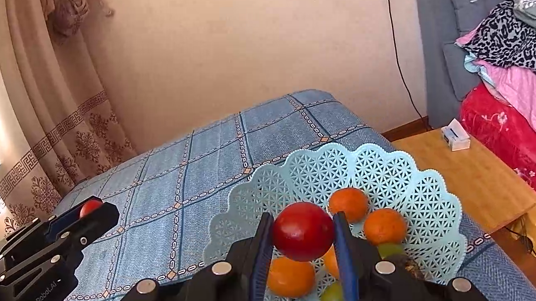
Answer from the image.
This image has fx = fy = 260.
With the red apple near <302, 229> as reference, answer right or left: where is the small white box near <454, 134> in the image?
right
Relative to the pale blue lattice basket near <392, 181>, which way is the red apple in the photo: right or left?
left
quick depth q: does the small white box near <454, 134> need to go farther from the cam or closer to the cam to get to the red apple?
closer
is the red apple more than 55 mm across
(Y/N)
N
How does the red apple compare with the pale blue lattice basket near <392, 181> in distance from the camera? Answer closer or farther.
closer
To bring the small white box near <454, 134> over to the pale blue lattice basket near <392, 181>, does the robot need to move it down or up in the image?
down
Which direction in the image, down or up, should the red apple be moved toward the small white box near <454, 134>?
up
